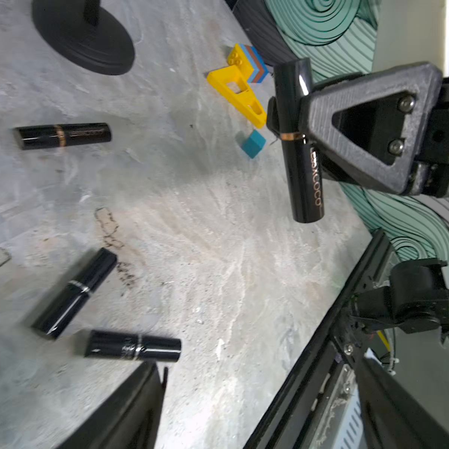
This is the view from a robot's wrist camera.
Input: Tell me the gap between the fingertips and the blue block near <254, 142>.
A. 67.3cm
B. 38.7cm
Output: B.
